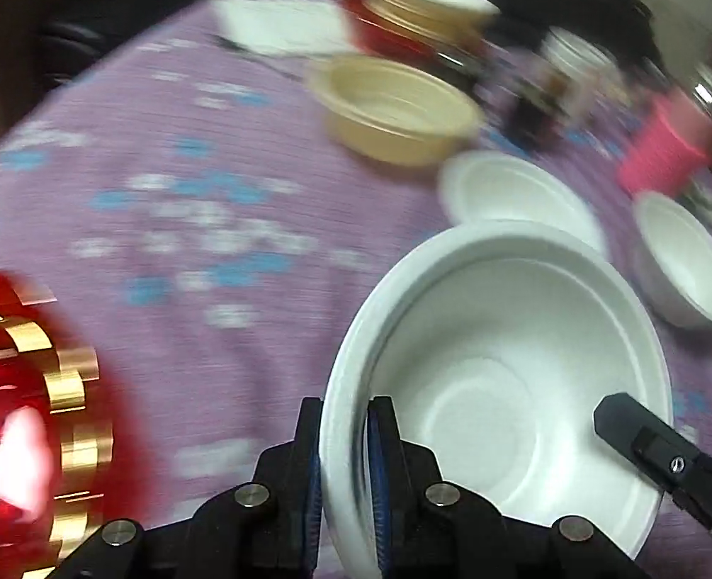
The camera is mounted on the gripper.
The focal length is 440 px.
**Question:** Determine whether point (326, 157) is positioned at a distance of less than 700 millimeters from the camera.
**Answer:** yes

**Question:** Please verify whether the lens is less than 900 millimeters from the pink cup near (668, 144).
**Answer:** yes

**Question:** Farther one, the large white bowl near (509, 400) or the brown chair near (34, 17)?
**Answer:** the brown chair

